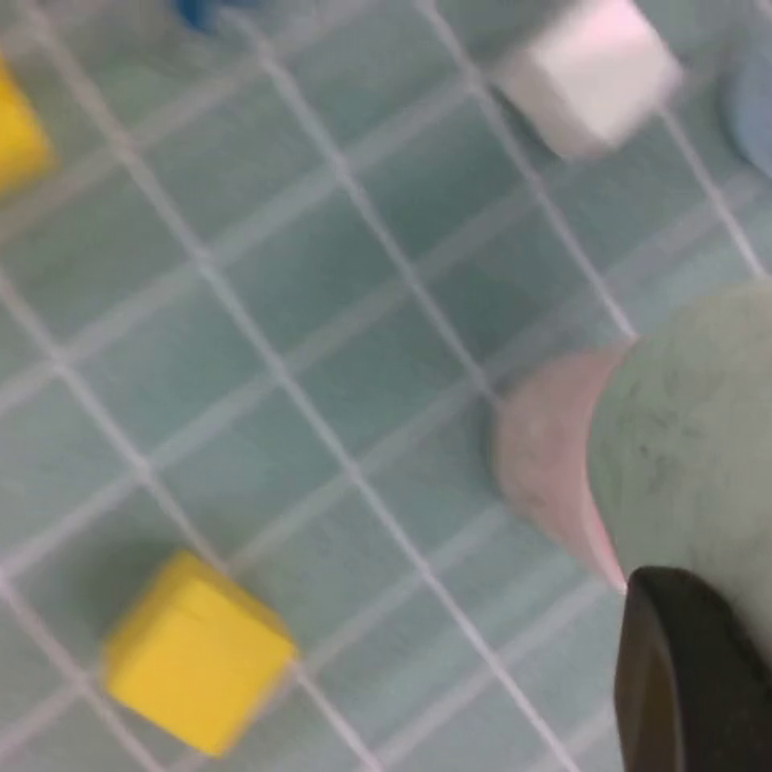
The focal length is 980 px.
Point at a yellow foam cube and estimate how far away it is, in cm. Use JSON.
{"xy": [200, 652], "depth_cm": 25.9}
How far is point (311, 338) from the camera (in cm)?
30.6
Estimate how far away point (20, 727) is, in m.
0.283
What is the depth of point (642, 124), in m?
0.334
